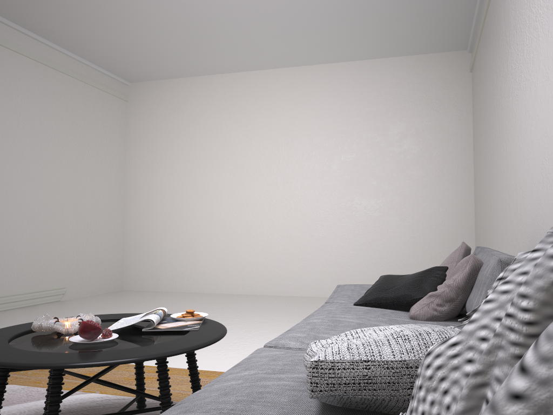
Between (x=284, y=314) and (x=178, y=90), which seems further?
(x=178, y=90)

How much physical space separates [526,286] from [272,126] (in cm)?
651

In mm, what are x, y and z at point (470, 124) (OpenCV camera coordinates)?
(2222, -1069, 6094)

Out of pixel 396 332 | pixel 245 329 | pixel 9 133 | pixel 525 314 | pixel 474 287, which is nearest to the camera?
pixel 525 314

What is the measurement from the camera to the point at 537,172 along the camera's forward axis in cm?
255

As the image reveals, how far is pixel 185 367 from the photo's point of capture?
3.03 m

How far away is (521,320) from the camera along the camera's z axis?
0.43m

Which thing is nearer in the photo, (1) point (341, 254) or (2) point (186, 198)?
(1) point (341, 254)

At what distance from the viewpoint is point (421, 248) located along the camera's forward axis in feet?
20.2

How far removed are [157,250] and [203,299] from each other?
1412 mm

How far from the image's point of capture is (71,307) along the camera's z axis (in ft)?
18.1

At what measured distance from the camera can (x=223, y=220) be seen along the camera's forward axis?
273 inches

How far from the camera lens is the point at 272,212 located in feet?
22.1

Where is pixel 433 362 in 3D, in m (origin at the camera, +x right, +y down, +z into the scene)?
(0.18, 0.20, 0.62)

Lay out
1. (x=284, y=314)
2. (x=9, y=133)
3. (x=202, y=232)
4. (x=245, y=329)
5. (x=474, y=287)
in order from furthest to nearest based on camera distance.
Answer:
1. (x=202, y=232)
2. (x=9, y=133)
3. (x=284, y=314)
4. (x=245, y=329)
5. (x=474, y=287)

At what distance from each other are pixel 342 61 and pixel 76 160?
12.5ft

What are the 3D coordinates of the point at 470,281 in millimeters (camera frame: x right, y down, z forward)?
(760, 318, 2079)

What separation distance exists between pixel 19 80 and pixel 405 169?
188 inches

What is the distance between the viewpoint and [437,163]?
6173 mm

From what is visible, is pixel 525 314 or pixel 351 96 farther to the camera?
pixel 351 96

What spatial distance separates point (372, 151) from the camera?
21.0 ft

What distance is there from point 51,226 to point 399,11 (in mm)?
4821

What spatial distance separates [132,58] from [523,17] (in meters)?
5.15
